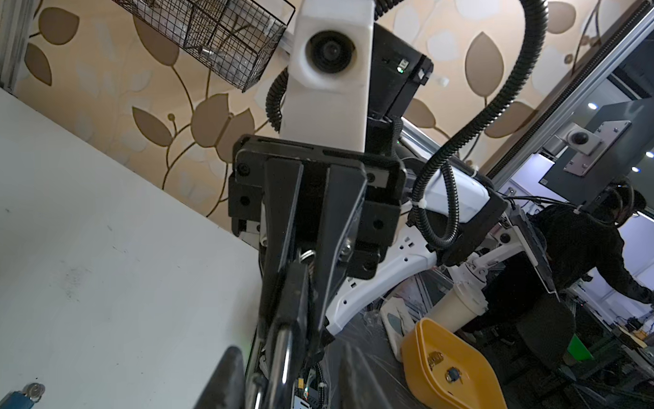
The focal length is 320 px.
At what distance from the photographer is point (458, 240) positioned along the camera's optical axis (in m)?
0.484

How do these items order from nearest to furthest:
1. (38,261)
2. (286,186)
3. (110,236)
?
(286,186)
(38,261)
(110,236)

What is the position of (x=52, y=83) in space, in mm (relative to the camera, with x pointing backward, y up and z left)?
(-664, 262, 639)

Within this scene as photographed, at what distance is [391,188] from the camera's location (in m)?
0.189

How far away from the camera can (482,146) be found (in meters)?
0.730

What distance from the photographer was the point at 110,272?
0.487 metres

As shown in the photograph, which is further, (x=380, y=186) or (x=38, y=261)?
(x=38, y=261)

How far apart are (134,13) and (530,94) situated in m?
0.758

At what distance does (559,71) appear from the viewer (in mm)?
664

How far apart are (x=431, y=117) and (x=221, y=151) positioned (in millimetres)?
479

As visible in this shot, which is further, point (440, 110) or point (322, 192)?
point (440, 110)

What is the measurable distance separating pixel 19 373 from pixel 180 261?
0.272m

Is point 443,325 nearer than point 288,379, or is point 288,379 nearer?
point 288,379

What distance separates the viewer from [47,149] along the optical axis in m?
0.570

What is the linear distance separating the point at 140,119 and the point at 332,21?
740mm

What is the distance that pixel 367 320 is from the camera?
0.831 metres

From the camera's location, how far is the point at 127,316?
1.510ft

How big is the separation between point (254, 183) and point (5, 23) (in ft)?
2.694

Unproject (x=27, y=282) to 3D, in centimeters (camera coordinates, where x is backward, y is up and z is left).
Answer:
(-40.2, -10.0, 40.8)

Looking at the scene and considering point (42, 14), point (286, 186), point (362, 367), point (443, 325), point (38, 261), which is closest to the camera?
point (362, 367)

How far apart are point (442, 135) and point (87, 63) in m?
0.805

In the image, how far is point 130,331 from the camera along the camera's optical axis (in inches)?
17.69

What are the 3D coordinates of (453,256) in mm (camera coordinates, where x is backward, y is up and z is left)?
(-494, -69, -180)
